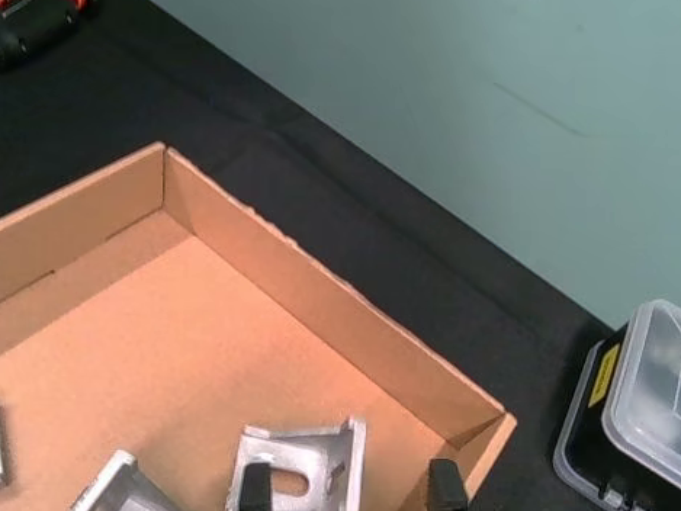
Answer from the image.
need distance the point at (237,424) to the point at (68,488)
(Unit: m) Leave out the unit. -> 0.067
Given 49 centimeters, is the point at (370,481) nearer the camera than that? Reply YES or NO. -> YES
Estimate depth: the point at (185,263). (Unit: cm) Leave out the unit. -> 27.5
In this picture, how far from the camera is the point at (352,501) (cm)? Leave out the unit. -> 18.4
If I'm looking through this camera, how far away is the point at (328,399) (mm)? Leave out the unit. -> 250
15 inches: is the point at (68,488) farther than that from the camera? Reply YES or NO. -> NO
